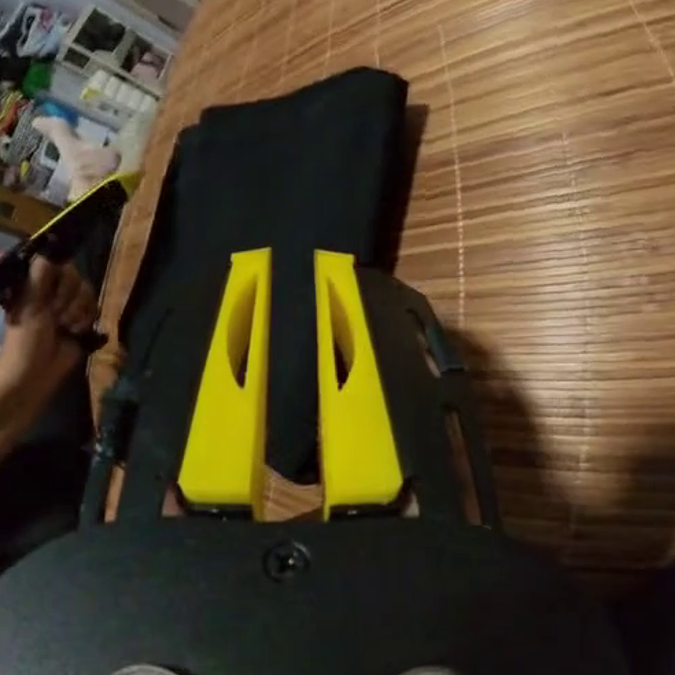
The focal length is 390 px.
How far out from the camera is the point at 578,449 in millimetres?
174

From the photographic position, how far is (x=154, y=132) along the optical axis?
0.579 meters

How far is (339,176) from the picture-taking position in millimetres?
260

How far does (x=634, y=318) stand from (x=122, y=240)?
656 mm

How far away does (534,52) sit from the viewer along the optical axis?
0.199m

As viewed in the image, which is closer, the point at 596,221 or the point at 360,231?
the point at 596,221

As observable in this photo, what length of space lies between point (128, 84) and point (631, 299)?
3.058 m

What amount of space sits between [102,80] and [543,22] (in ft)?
9.573

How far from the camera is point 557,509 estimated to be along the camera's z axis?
175mm

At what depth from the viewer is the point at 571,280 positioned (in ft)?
0.605

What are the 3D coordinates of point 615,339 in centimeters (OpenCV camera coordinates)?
(14.1, 0.6, 16.8)

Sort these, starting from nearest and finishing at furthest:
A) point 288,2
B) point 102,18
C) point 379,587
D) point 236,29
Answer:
point 379,587 → point 288,2 → point 236,29 → point 102,18

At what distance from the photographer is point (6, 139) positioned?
6.071 ft

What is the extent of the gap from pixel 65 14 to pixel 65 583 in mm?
3428

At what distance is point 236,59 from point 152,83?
8.313 feet

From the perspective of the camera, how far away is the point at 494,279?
8.30 inches

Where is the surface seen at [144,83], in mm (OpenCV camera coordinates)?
(-1384, -1806, 2137)

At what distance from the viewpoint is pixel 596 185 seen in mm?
177

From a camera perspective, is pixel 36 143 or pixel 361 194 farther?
pixel 36 143

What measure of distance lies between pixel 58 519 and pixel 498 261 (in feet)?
1.950

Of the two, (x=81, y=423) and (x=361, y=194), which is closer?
(x=361, y=194)

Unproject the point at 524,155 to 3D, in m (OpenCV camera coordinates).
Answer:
(0.117, -0.105, 0.203)

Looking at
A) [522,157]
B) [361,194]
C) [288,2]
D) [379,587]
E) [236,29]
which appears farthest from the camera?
[236,29]
